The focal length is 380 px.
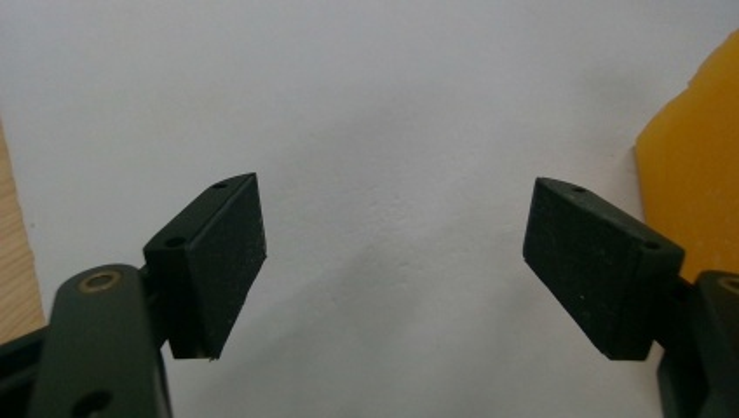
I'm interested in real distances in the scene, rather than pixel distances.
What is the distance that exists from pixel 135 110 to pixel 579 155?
0.660 feet

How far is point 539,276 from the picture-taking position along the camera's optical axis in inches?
3.93

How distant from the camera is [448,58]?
183 millimetres

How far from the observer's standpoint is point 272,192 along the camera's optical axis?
0.507 feet

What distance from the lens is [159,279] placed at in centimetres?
7.2

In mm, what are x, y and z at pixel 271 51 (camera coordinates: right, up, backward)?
(-50, 81, -192)

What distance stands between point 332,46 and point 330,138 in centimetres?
5.8

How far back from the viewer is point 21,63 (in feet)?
0.65

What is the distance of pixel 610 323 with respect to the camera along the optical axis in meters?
0.08

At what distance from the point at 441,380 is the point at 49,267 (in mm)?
151

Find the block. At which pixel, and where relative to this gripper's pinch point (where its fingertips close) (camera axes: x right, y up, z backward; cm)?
(692, 164), offset (9.6, 0.9, -0.9)

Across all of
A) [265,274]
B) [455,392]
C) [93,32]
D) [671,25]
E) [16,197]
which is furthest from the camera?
[93,32]

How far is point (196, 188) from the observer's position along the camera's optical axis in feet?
0.52

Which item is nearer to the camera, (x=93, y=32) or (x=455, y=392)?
(x=455, y=392)

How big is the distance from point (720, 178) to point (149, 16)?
10.45 inches

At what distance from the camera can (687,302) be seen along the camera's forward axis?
0.222ft

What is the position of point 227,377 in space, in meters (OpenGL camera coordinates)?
(-0.047, -0.055, -0.123)
